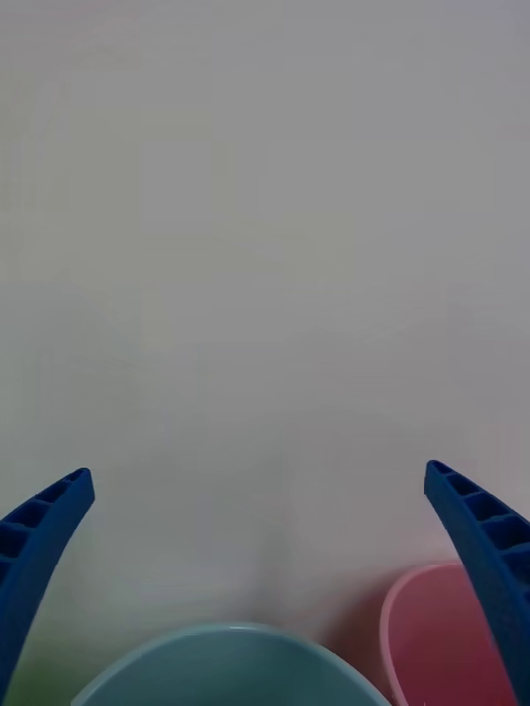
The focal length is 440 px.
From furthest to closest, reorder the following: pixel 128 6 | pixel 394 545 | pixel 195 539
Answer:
pixel 394 545 > pixel 195 539 > pixel 128 6

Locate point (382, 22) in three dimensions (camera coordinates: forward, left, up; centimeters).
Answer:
(21.9, -6.1, 17.0)

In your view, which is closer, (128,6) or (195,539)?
(128,6)

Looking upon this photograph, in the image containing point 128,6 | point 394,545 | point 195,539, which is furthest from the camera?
point 394,545

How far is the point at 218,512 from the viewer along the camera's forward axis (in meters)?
0.23

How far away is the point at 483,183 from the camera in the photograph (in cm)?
24.7

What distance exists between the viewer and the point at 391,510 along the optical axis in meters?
0.27

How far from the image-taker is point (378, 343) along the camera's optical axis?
0.24 m

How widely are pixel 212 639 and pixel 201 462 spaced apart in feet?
0.29

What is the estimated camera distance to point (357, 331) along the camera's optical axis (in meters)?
0.24

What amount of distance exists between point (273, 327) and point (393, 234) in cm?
8.5

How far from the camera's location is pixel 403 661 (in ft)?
0.93

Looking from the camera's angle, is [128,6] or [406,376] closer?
[128,6]

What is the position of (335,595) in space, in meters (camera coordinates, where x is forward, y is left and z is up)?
(0.276, -0.046, -0.154)

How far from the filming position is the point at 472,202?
0.25 m

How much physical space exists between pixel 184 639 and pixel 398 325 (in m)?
0.20

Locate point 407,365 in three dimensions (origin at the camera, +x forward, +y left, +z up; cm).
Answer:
(25.1, -8.4, -0.6)

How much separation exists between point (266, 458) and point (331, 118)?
0.18 metres

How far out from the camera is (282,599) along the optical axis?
26.5 cm

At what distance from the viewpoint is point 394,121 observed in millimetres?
230

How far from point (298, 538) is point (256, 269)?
0.521ft

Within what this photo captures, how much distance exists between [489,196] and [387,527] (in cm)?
21.1
